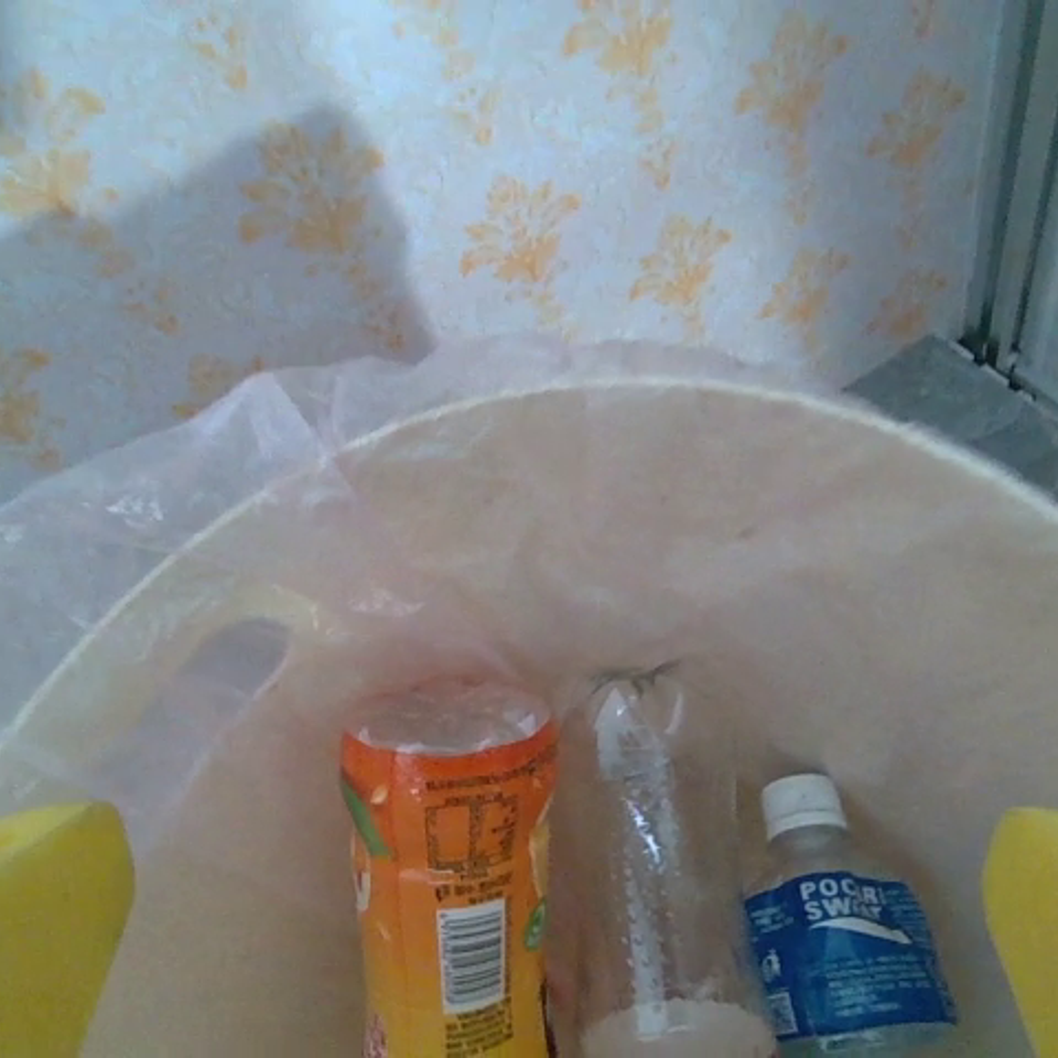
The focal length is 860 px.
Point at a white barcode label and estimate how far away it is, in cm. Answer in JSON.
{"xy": [470, 931], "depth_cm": 23.9}
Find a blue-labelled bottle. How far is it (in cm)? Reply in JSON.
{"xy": [843, 942], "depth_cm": 27.8}
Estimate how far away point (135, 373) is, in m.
0.33
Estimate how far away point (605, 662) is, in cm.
28.5
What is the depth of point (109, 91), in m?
0.27
